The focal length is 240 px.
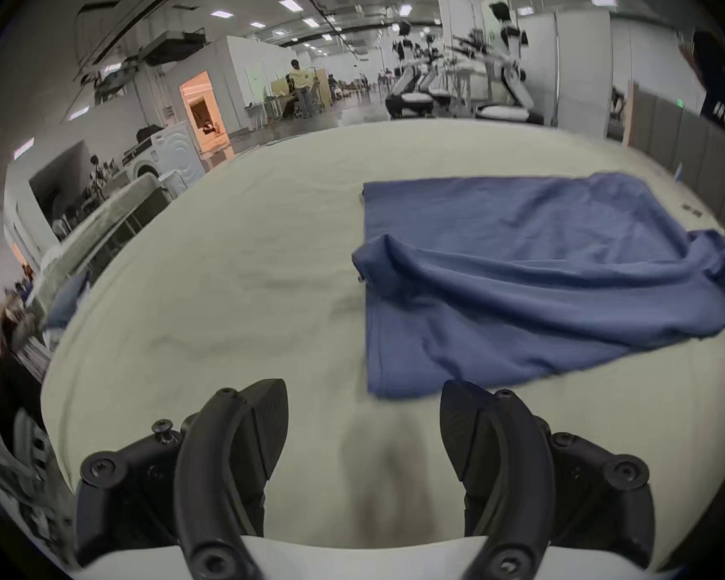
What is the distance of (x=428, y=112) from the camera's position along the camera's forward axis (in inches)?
111.14

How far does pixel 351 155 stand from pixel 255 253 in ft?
1.104

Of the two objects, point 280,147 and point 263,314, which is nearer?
point 263,314

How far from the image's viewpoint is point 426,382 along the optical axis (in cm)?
13.9

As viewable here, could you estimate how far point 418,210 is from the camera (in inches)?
10.56

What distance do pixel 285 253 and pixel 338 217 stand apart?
82mm

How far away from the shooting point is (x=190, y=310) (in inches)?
8.77

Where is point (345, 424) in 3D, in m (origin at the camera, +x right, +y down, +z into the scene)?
(-0.010, 0.081, 0.131)

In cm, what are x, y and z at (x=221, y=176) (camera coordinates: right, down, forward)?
(-44.3, -34.9, 61.6)

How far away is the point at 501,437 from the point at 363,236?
222 mm

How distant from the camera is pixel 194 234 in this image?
0.355 metres

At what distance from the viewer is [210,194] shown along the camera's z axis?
0.502 metres

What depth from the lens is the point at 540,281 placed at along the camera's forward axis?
0.554 ft

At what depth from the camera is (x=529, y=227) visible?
0.217 meters

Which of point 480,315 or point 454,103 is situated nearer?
point 480,315

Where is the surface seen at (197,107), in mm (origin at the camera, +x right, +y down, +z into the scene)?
(-4895, -5310, 4611)

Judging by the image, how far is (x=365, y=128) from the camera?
687 millimetres

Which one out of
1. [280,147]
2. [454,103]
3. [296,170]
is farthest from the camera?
[454,103]

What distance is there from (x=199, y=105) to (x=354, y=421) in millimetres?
8517

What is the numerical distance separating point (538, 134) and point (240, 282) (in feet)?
2.925

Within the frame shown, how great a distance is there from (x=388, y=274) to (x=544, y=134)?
81.0 centimetres

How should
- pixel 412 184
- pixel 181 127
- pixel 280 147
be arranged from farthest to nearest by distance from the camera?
pixel 181 127 > pixel 280 147 > pixel 412 184

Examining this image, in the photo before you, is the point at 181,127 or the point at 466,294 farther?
the point at 181,127
